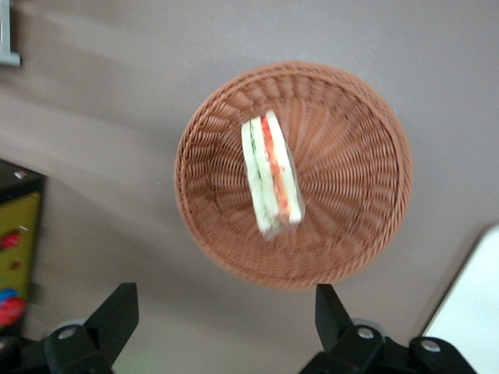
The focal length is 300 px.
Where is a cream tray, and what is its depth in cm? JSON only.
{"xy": [475, 312], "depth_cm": 46.1}
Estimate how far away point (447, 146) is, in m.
0.399
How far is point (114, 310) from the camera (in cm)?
12.2
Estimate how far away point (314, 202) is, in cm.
42.2
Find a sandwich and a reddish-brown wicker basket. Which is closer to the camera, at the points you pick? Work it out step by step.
Sandwich: at (272, 175), depth ~ 33.3 cm
Reddish-brown wicker basket: at (351, 156), depth ~ 39.8 cm
Compare the depths: 33.3 < 39.8
Closer: sandwich
